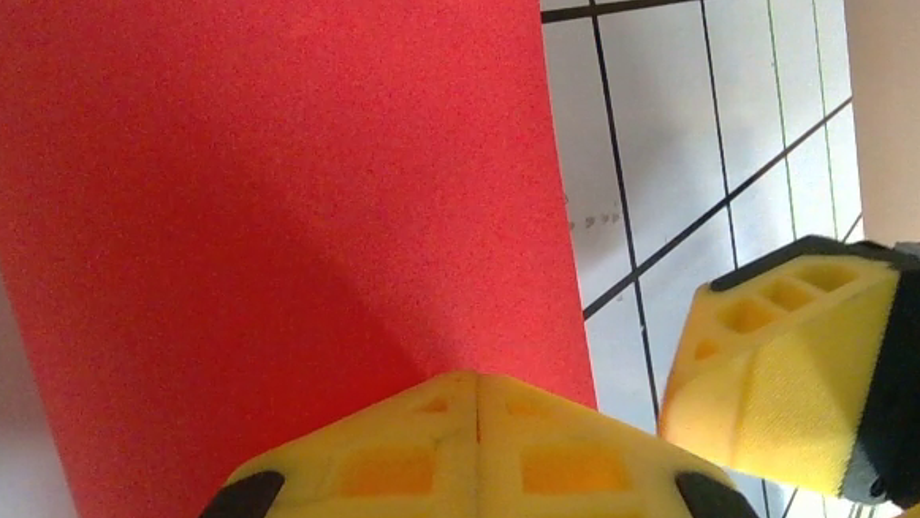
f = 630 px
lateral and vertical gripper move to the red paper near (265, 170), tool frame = Left: 36mm, up: 25mm.
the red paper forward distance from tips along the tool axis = 29mm.
